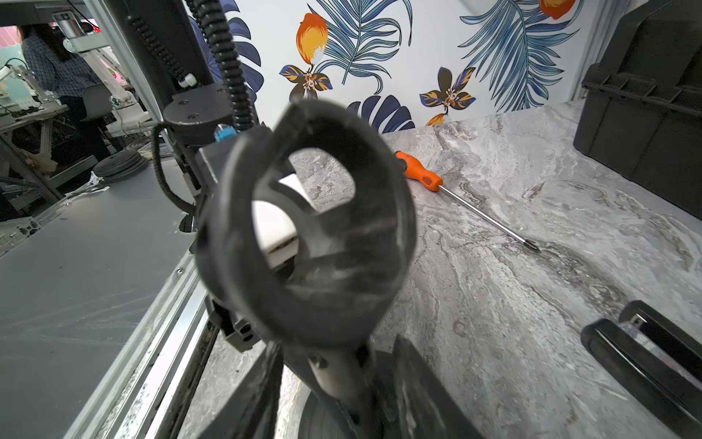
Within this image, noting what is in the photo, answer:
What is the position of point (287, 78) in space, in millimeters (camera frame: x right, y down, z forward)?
(-131, -315, 607)

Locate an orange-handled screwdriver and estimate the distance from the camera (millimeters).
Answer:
(421,176), 405 millimeters

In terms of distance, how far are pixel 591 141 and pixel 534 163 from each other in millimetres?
74

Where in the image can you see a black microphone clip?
(311, 228)

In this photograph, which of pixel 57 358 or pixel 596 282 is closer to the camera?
pixel 596 282

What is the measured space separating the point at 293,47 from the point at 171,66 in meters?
0.461

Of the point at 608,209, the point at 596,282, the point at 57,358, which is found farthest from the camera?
the point at 608,209

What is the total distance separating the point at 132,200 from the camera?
551mm

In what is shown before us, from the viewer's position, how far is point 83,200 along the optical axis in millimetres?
599

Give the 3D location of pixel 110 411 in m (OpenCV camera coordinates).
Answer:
(-0.214, 0.171, 0.229)

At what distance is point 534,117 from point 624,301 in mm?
444

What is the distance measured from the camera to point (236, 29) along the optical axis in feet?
1.811

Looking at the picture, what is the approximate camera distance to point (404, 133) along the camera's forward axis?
586 millimetres

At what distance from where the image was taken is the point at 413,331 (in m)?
0.235

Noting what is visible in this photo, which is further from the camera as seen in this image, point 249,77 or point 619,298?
point 249,77

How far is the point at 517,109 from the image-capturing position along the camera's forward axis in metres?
0.638

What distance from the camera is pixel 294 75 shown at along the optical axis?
603mm

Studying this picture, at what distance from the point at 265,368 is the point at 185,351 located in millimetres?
251

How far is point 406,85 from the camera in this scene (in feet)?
2.010
